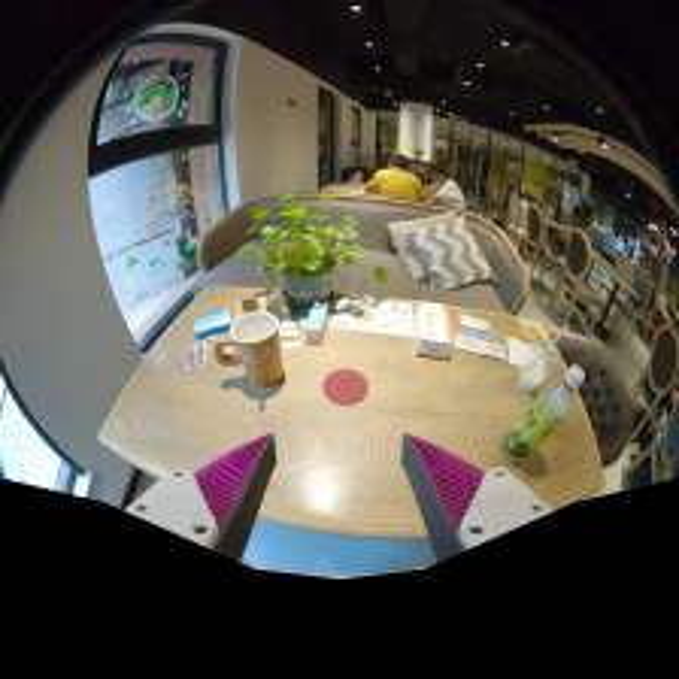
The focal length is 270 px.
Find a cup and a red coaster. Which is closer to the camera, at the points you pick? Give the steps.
Cup: pixel (253, 344), depth ~ 42.1 cm
Red coaster: pixel (344, 386), depth ~ 52.3 cm
Comparison: 42.1 < 52.3
Closer: cup
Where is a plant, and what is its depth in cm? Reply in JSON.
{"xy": [307, 244], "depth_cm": 59.0}
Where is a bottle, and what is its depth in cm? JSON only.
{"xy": [553, 407], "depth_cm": 29.3}
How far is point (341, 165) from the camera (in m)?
3.89
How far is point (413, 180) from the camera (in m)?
1.96
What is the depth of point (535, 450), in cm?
38.5
